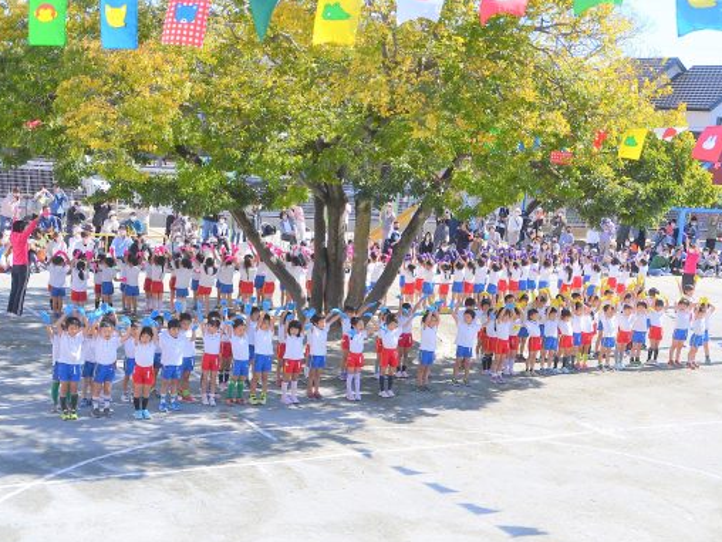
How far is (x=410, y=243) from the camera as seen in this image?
20.0 metres

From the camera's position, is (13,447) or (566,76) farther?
(566,76)

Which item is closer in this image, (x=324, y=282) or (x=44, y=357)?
(x=44, y=357)

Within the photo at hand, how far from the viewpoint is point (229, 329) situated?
15341mm

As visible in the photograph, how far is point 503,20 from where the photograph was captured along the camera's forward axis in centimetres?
1566

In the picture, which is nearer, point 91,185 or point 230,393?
point 230,393

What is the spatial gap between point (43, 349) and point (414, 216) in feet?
24.2

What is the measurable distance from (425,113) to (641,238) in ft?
78.1

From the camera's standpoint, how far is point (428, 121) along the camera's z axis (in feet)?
49.3

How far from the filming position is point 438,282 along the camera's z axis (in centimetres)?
2489

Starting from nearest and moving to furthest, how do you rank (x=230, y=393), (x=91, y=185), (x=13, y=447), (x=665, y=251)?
(x=13, y=447)
(x=230, y=393)
(x=91, y=185)
(x=665, y=251)

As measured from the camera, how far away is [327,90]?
16.5 m

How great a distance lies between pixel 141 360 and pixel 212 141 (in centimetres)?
421

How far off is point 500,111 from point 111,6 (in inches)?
242

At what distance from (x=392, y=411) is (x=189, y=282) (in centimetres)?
779

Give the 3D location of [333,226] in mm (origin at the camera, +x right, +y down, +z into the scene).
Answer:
(-554, -880, 19996)

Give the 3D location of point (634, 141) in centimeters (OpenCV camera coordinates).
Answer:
(511, -242, 1879)

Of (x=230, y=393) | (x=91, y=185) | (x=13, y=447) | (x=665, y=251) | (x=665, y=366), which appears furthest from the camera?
(x=665, y=251)

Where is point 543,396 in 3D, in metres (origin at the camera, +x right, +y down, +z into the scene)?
(3.13, 2.14, 17.19)

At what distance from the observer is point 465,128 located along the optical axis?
15.7 metres

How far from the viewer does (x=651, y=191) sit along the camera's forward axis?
31.5 metres

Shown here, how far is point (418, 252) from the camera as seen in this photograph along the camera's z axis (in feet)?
98.7

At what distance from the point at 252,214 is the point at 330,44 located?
30.7ft
